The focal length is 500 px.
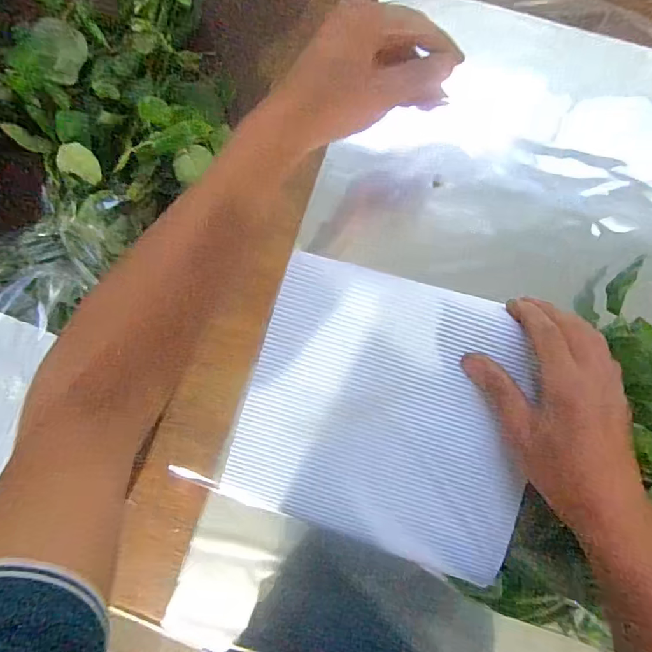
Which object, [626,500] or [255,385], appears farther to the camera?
[255,385]

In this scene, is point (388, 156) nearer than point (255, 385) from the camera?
No

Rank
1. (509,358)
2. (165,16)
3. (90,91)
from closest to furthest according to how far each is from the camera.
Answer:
(509,358), (90,91), (165,16)

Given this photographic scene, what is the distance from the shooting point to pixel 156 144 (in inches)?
17.47

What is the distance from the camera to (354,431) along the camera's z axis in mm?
356

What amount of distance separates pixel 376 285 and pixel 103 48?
34.0 centimetres

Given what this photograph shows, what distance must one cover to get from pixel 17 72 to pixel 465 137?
414 mm

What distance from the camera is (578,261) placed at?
479 millimetres

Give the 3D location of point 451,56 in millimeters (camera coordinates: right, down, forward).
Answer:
(84, -181, 334)

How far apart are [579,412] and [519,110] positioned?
1.075 feet

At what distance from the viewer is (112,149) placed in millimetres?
458

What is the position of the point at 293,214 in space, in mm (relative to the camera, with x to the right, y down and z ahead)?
(-34, -114, 508)

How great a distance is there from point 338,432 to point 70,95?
375 millimetres

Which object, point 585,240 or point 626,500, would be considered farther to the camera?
point 585,240

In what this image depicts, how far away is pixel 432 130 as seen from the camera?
19.66 inches

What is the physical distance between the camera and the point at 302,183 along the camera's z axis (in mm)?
498

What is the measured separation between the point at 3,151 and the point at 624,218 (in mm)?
650

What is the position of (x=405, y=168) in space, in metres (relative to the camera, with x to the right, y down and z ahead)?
(0.081, -0.162, 0.509)

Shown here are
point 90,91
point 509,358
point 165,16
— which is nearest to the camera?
point 509,358

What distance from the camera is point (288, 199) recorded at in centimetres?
49.9

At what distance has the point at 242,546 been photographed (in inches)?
21.21

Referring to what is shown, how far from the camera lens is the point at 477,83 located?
48.6 cm

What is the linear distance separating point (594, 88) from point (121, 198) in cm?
46.1
